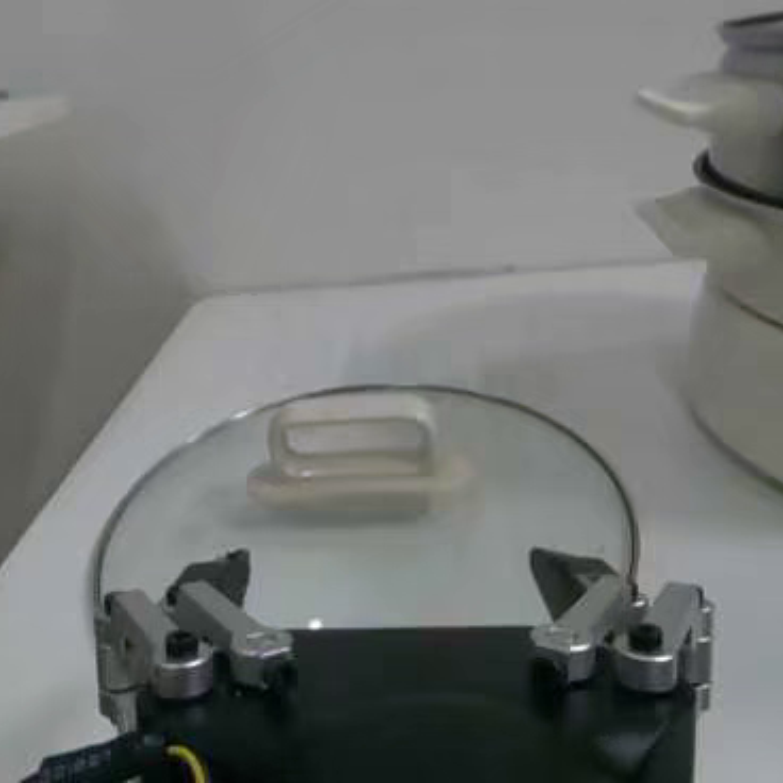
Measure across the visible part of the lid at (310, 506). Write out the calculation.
Physical size ≈ 29.1 cm
Opposite edges: (118, 506), (630, 506)
Size in the image = 630 - 118 = 512 px
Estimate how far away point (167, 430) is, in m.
0.49
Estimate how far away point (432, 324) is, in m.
0.61
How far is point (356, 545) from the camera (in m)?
0.36
